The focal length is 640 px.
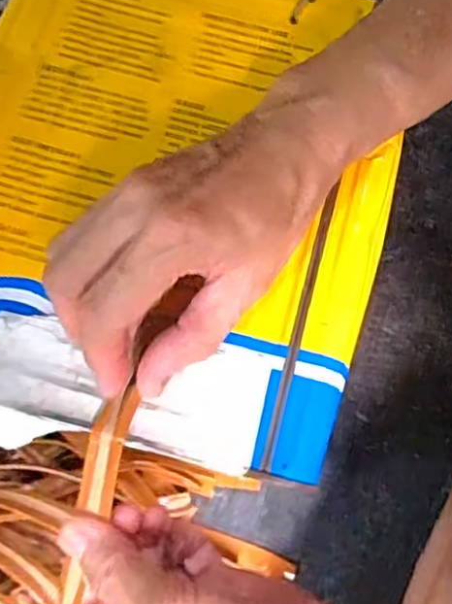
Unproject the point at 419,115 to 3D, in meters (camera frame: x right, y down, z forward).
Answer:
(0.095, -0.091, 0.291)

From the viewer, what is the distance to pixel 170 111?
33.5 centimetres

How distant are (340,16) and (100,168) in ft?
0.51

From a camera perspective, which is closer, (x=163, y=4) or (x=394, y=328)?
(x=163, y=4)

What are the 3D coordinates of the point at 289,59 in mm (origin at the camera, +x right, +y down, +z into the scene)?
(34, -133, 330)

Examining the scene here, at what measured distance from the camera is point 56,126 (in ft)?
1.11

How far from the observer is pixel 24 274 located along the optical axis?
0.32 meters

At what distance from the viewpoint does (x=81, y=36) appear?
1.122 ft

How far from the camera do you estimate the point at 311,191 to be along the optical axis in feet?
0.90

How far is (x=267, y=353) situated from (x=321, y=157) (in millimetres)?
93

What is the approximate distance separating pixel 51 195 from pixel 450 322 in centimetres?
33.0

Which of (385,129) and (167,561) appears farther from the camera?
(167,561)

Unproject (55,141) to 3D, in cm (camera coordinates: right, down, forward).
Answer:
(-8.8, -8.6, 33.6)

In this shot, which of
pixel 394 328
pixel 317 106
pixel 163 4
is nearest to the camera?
pixel 317 106

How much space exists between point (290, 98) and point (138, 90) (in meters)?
0.10

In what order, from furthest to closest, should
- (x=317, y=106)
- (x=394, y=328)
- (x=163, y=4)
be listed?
(x=394, y=328), (x=163, y=4), (x=317, y=106)

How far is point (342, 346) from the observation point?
30.6 cm

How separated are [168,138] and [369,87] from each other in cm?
11.3

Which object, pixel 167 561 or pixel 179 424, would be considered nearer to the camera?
pixel 179 424

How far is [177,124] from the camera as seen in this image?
334 mm

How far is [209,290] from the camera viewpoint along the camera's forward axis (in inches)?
11.21

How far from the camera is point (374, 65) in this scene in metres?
0.27

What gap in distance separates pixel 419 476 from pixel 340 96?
1.063 feet
